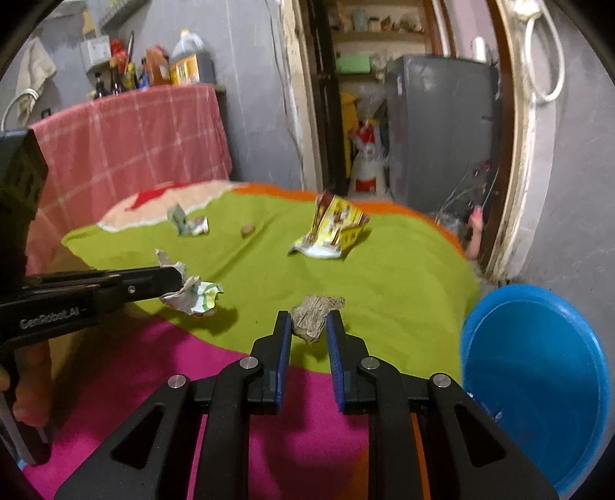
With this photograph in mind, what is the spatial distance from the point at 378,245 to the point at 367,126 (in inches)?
56.39

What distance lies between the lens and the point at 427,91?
2.288ft

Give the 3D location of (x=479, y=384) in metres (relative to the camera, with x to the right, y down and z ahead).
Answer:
(0.317, 0.231, 0.294)

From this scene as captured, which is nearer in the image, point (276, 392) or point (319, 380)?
point (276, 392)

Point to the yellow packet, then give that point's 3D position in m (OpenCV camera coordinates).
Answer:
(332,230), at (0.026, -0.025, 0.225)

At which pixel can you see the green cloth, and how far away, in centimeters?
(384, 277), 18.5 centimeters

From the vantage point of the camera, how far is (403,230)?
24.2 cm

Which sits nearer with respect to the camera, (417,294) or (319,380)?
(319,380)

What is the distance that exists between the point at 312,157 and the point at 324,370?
0.658 m

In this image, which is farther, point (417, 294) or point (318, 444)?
point (417, 294)

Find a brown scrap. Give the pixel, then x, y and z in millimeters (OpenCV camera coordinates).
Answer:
[313, 309], at (5, 29, 128)

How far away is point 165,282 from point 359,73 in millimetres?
1805

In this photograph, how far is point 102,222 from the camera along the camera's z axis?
253 millimetres

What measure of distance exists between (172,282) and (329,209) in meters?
0.158

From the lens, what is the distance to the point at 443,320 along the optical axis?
0.478 ft

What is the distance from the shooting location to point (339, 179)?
149.8cm

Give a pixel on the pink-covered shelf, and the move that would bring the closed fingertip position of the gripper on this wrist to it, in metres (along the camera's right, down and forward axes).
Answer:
(130,142), offset (-0.329, -0.253, 0.185)

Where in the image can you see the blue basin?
[538,389]

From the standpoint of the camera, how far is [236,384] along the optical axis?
0.066 meters

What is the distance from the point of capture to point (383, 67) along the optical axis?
119.8 centimetres

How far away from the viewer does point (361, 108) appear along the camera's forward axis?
1.342m

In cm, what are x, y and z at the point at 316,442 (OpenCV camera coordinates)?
(0.6, 8.8, 8.8)
